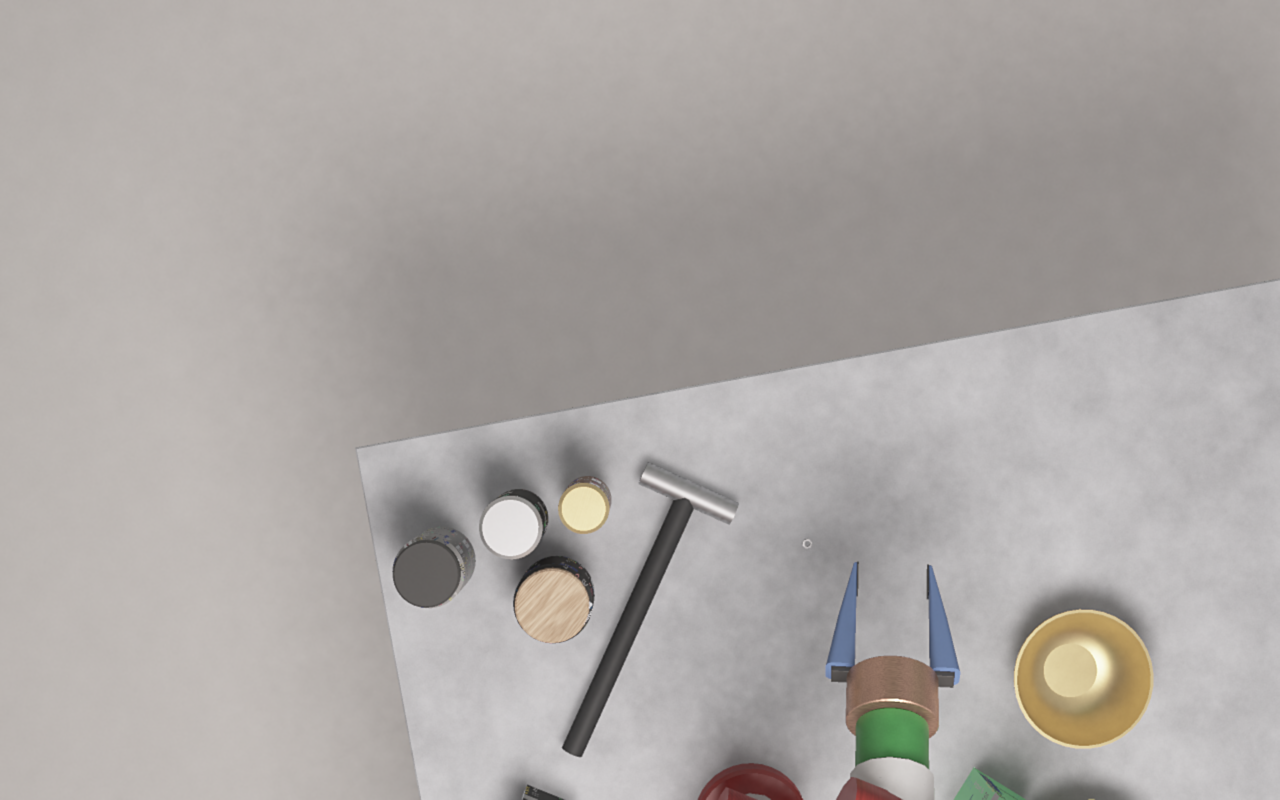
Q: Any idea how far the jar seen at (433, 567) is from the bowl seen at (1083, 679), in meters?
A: ~0.73 m
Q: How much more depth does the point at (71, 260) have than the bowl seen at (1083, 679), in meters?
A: ~0.92 m
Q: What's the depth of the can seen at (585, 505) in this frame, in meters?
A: ~1.68 m
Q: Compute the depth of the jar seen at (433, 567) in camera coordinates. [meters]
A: ~1.68 m
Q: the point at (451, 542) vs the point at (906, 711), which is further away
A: the point at (451, 542)
